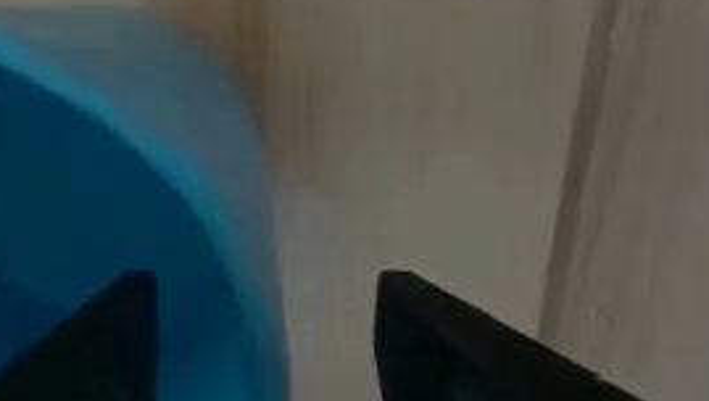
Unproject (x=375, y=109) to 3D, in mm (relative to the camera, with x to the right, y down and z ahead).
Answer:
(4, -19, 185)

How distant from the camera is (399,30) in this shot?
0.180 meters

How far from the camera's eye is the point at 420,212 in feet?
0.633

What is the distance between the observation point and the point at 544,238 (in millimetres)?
197

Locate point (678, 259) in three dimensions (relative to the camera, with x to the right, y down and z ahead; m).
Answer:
(0.069, 0.013, 0.201)

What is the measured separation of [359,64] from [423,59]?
1.3 centimetres

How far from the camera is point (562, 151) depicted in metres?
0.191

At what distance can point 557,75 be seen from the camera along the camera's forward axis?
0.610ft

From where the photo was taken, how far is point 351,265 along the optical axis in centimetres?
19.6

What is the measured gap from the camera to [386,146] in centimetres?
18.7

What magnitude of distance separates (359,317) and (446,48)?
0.208 feet

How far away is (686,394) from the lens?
0.212 m

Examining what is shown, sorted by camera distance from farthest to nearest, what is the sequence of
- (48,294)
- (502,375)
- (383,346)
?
1. (48,294)
2. (383,346)
3. (502,375)

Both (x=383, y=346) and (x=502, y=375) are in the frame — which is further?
(x=383, y=346)

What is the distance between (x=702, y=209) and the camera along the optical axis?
0.198 metres

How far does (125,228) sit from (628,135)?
10.9cm

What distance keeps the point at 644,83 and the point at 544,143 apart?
2.3 centimetres

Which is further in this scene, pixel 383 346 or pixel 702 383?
pixel 702 383

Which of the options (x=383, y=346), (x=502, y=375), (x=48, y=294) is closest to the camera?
(x=502, y=375)

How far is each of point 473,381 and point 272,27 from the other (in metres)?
0.113

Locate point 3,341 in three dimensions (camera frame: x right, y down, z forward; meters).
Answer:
(-0.072, 0.029, 0.167)

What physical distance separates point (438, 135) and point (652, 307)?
6.2 centimetres
